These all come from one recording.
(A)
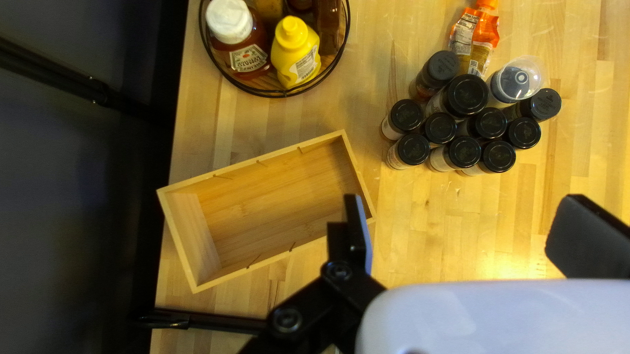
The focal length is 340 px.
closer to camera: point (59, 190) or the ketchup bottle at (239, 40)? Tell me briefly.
Looks like the ketchup bottle at (239, 40).

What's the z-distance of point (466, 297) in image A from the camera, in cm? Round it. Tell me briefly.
8 cm.

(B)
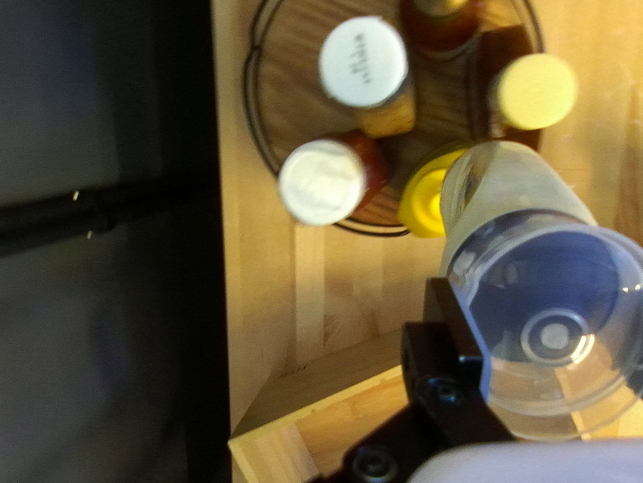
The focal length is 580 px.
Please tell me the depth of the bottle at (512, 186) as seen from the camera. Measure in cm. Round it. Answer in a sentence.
The bottle at (512, 186) sits about 19 cm away.

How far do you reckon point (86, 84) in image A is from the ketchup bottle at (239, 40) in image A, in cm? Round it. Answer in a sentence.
They're about 34 cm apart.

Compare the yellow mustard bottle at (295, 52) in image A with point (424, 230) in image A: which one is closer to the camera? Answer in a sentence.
The yellow mustard bottle at (295, 52) in image A is in front.

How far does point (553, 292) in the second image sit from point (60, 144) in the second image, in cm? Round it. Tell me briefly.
Roughly 55 cm.

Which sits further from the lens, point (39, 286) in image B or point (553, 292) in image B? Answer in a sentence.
Point (39, 286) in image B is further.

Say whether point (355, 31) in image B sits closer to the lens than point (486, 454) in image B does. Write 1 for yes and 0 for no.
0

